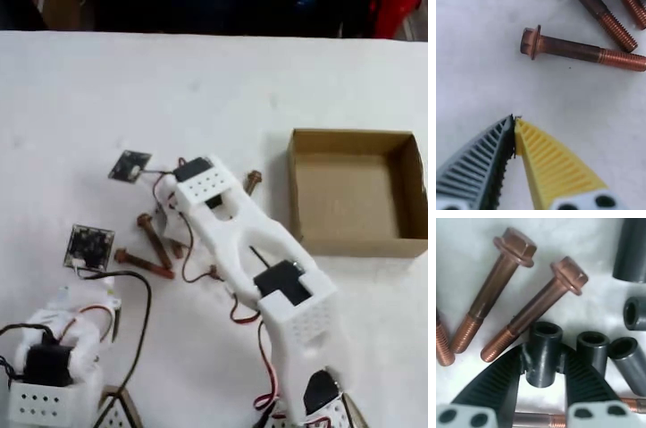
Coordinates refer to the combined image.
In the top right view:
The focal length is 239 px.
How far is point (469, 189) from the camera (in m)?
0.08
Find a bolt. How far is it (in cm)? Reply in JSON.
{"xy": [583, 53], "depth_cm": 13.9}
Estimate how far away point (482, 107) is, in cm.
14.6
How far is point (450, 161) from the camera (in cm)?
9.4
